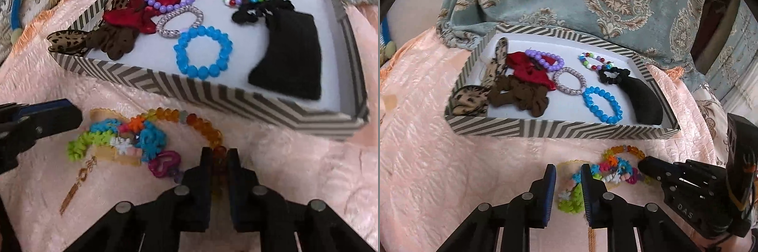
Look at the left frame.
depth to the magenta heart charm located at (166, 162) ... 12 cm
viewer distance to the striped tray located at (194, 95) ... 13 cm
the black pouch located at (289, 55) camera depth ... 13 cm
